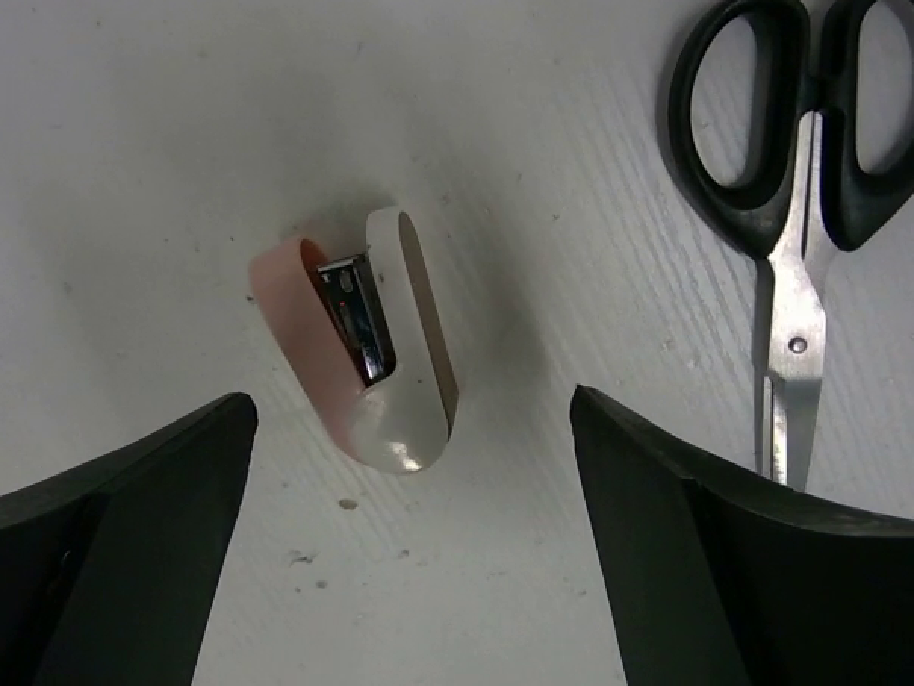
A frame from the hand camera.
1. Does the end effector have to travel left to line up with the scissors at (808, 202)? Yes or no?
no
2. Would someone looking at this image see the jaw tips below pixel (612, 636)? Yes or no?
no
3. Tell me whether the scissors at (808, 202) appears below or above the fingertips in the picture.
above
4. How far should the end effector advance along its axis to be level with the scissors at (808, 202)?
approximately 3.5 cm
